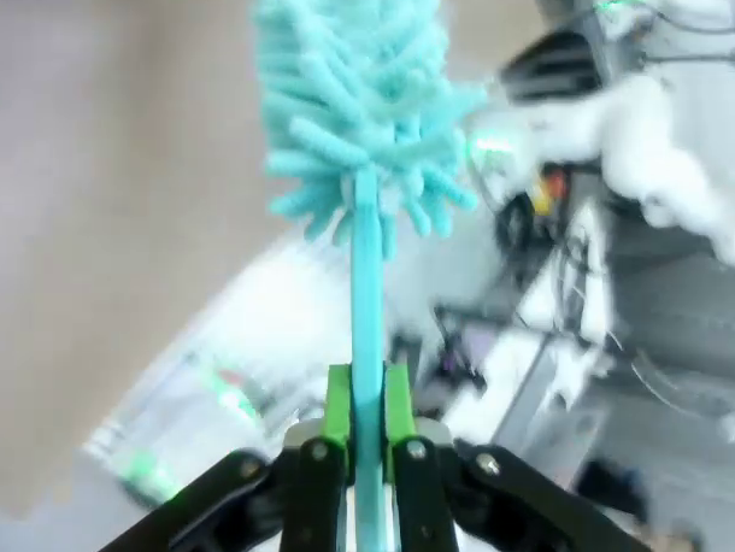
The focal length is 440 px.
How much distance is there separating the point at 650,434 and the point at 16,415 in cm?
283.3

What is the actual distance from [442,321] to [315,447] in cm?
65.2

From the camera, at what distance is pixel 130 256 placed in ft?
1.187

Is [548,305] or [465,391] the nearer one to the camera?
[465,391]

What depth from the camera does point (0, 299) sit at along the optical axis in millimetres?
282

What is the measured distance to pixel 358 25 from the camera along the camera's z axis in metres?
0.121

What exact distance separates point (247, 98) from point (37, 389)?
0.352 meters

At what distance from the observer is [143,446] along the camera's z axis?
1.651ft

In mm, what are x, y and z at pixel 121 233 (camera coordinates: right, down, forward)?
(-223, -39, 353)

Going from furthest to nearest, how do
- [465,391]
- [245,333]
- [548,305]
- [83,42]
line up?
1. [548,305]
2. [465,391]
3. [245,333]
4. [83,42]

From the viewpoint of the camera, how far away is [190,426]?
0.496 m

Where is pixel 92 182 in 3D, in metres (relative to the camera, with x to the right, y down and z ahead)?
(-0.241, -0.083, 0.326)

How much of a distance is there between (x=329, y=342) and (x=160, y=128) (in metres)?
0.453

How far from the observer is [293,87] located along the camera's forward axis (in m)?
0.122

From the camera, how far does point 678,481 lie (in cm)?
180.0

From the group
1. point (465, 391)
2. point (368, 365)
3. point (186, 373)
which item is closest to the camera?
point (368, 365)

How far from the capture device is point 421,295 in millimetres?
849

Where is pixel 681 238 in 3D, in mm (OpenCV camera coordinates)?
(2655, -327, 3029)

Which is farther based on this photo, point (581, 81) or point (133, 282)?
point (581, 81)

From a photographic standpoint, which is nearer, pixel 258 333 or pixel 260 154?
pixel 260 154

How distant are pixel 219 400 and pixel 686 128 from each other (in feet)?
10.645

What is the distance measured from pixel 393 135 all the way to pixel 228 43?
13.79 inches

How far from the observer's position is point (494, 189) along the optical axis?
0.913m
